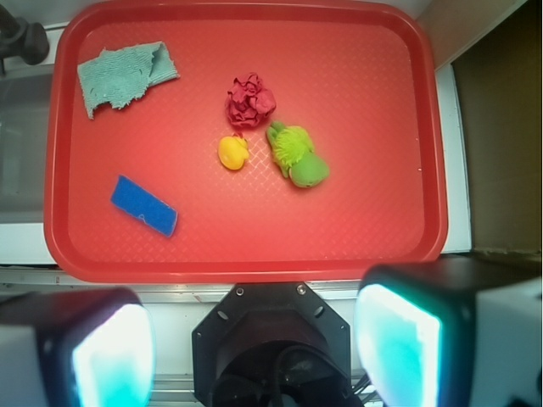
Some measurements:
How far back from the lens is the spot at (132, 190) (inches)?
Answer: 10 inches.
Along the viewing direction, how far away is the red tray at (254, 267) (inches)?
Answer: 11 inches.
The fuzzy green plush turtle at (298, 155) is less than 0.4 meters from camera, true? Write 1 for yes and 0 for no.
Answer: 1
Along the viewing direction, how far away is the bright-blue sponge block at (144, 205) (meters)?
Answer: 0.27 meters.
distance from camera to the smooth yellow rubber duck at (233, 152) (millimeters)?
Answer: 268 millimeters.
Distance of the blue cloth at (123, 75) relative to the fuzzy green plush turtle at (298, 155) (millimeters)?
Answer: 199 millimeters.
